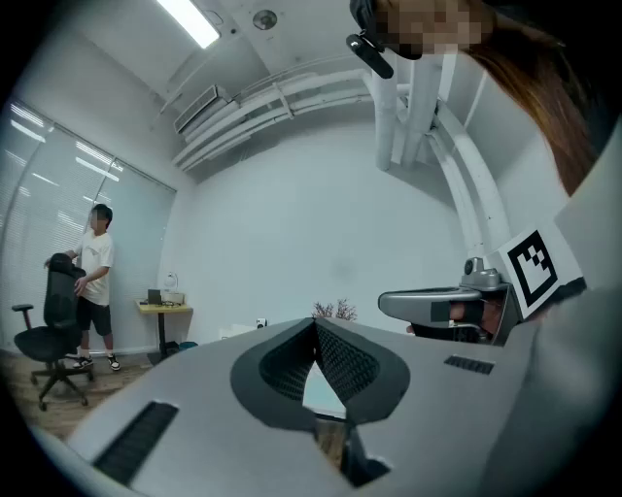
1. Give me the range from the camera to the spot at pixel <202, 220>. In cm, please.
about 170.3 centimeters
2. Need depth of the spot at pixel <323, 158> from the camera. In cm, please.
about 127.4 centimeters
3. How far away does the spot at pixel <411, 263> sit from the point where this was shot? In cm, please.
about 84.6 centimeters
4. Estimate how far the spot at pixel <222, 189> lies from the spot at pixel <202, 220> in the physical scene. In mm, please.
about 498 millimeters
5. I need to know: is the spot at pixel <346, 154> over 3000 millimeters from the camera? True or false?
false
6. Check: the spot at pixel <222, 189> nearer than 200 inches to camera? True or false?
true
